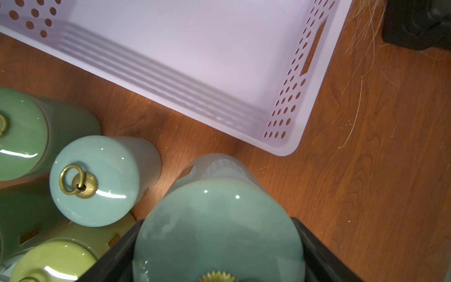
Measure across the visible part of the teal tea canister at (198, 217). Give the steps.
Physical span ≈ 6.1 cm
Edge pixels: (146, 217), (289, 217)
Span in the image = 289 − 146 = 143 px
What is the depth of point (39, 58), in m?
0.216
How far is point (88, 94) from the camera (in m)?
0.222
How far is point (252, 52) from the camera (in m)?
0.237
